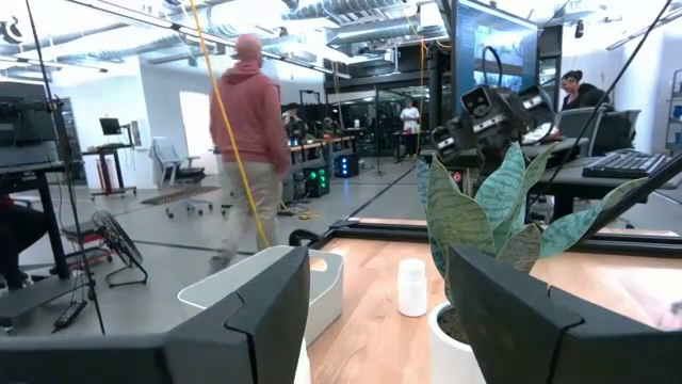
### What's the camera depth reading for pixel [609, 58]?
4.72 meters.

### What is the distance between pixel [550, 329] and pixel [609, 58], measured point to point?
6.22 meters.

### Give me the range from the camera to pixel [139, 243].
3.54 meters.

### As seen in the photo, which lies farther from the camera: pixel [363, 282] or pixel [94, 26]?
Pixel [94, 26].

### Which sits in front relative to the camera, pixel [550, 329] or pixel [22, 104]?
Pixel [550, 329].

### Depth to pixel [382, 73], please.
5.84 meters.

